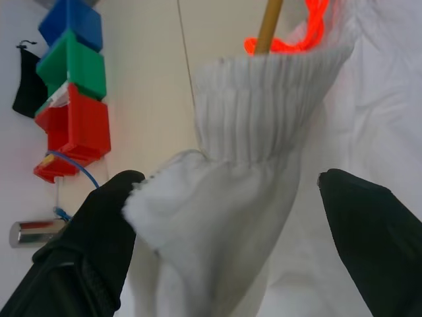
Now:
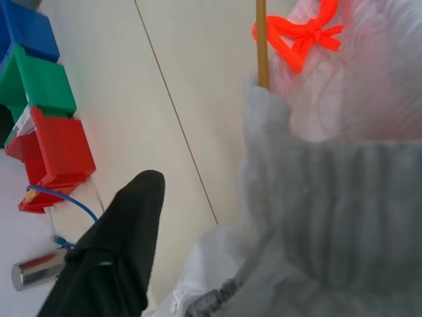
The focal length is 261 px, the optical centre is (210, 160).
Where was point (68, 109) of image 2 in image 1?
[99, 94]
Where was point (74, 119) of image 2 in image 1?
[102, 103]
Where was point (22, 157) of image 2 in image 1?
[47, 128]
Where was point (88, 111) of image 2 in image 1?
[116, 98]
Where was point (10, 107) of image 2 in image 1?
[47, 84]
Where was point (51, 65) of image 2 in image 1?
[93, 53]
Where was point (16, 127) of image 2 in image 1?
[50, 99]
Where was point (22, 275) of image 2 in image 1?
[20, 233]
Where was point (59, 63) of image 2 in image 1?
[100, 53]
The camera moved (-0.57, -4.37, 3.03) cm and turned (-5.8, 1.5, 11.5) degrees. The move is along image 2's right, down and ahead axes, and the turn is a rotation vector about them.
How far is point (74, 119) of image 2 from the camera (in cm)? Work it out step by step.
In image 1: (102, 103)
Lens distortion: small
With the camera's turn undone = (102, 103) rotated by (5.8, -1.5, -11.5) degrees = (79, 98)
Parallax in y = 98 - 119 = -21 px
Pixels from centre = 98 - 160 = -62 px
Depth = (focal length × move down - pixels from centre × move ahead) / parallax = (261 × (-4.37) - (-62) × 3.03) / (-21) = (-1140.57 - (-187.86)) / (-21) = -952.71 / (-21) = 45.4 cm
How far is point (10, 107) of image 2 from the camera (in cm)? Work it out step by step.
In image 1: (47, 84)
Lens distortion: small
With the camera's turn undone = (47, 84) rotated by (5.8, -1.5, -11.5) degrees = (17, 90)
Parallax in y = 90 - 107 = -17 px
Pixels from centre = 90 - 160 = -70 px
Depth = (focal length × move down - pixels from centre × move ahead) / parallax = (261 × (-4.37) - (-70) × 3.03) / (-17) = (-1140.57 - (-212.1)) / (-17) = -928.47 / (-17) = 54.6 cm
